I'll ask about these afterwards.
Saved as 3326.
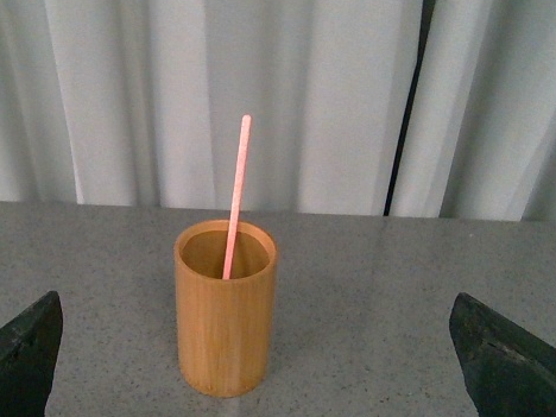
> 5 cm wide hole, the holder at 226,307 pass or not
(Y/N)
N
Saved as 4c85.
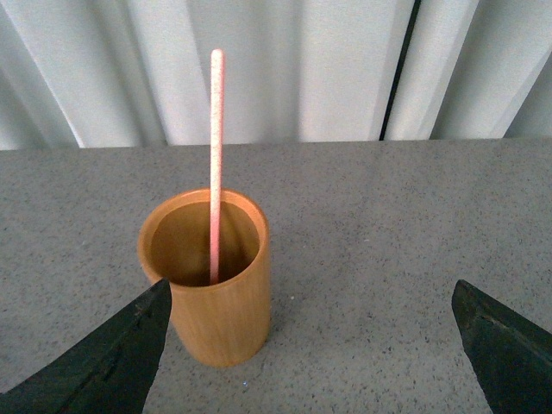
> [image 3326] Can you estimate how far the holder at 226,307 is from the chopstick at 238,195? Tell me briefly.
From the chopstick at 238,195 to the holder at 226,307 it is 9.6 cm.
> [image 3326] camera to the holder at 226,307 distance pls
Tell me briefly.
The holder at 226,307 sits 34.7 cm from the camera.
